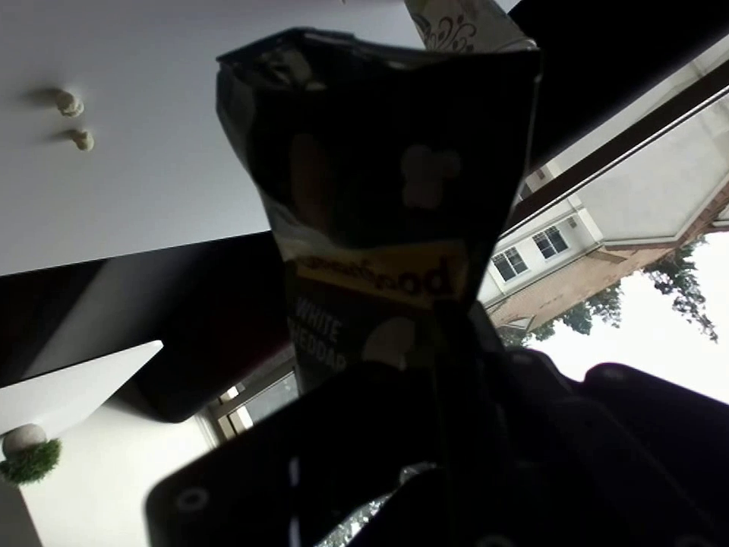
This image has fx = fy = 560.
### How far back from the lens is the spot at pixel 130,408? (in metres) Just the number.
2.18

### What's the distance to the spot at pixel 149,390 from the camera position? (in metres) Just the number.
2.23

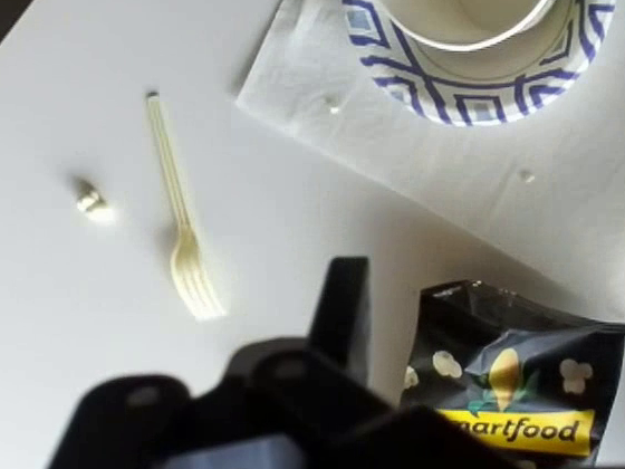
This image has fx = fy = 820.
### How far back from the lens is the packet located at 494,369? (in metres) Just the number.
0.44

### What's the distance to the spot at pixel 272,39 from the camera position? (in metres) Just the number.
0.51

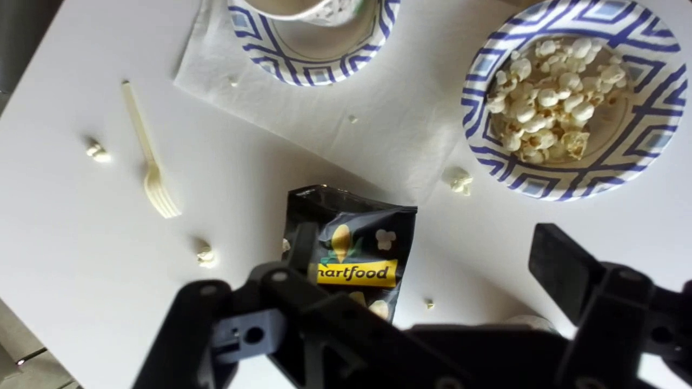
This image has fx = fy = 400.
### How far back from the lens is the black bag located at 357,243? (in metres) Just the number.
0.35

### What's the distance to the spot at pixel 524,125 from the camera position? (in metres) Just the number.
0.31

